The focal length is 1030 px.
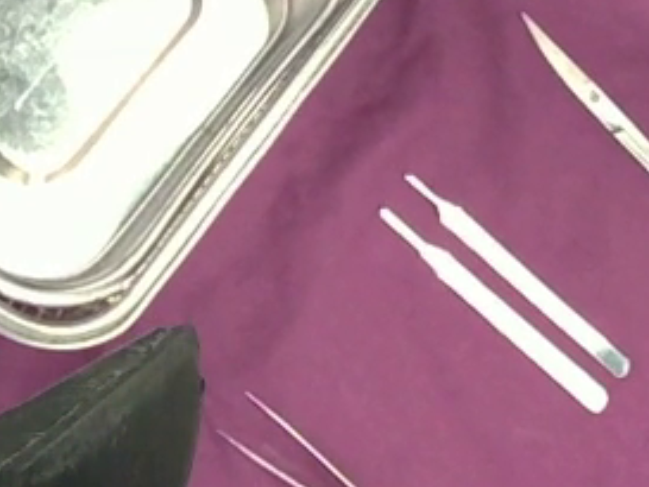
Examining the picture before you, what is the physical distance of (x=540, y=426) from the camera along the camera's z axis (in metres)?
0.401

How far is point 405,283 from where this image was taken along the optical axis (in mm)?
387

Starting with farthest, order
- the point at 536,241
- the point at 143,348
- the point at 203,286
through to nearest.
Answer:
the point at 536,241 → the point at 203,286 → the point at 143,348

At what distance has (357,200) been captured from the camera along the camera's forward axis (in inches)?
15.11

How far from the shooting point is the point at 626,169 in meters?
0.426

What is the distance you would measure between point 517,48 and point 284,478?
0.192m

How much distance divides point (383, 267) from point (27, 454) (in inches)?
11.44

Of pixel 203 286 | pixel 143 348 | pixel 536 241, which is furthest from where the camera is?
pixel 536 241

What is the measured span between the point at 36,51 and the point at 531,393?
0.219 m

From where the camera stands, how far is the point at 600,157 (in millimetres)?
421

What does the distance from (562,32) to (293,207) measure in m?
0.140

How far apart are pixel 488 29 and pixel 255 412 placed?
0.575 ft

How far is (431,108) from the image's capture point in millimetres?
397

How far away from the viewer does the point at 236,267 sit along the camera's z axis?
1.203ft

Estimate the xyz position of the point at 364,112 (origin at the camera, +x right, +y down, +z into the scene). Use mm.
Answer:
(17, -49, 388)

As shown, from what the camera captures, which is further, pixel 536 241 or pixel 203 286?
pixel 536 241

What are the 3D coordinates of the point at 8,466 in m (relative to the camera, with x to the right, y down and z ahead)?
(-0.027, 0.020, 0.096)

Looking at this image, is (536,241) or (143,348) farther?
(536,241)

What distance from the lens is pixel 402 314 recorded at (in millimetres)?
386

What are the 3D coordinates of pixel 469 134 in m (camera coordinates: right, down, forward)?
(0.058, -0.043, 0.402)

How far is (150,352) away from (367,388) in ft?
0.822

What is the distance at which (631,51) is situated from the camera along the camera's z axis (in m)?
0.431
